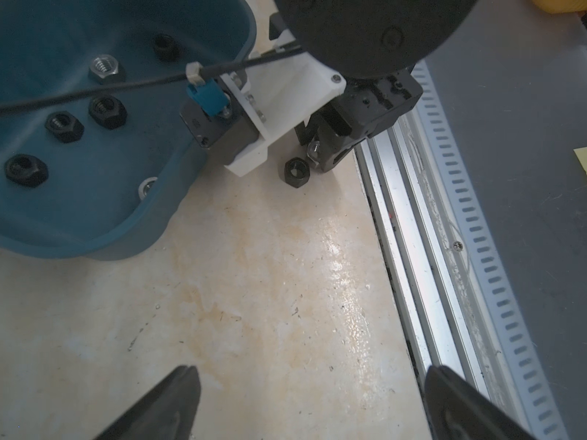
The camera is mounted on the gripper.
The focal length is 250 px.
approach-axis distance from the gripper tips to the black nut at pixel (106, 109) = 18.1 cm.
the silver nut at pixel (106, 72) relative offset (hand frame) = 18.0 cm to the left, then 10.9 cm up, then 20.1 cm forward.
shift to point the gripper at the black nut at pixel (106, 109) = 17.6 cm to the left, then 8.1 cm up.
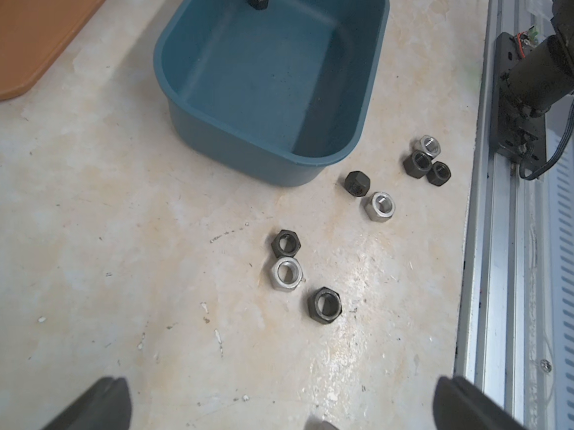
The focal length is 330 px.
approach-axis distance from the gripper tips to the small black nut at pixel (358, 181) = 20.6 cm.
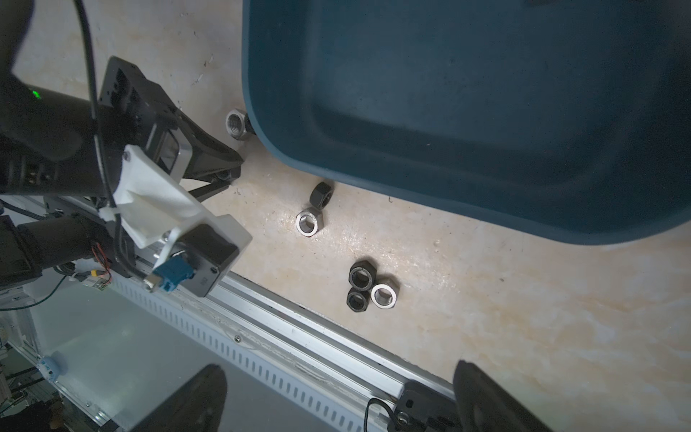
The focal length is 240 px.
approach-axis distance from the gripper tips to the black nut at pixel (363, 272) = 13.1 cm.
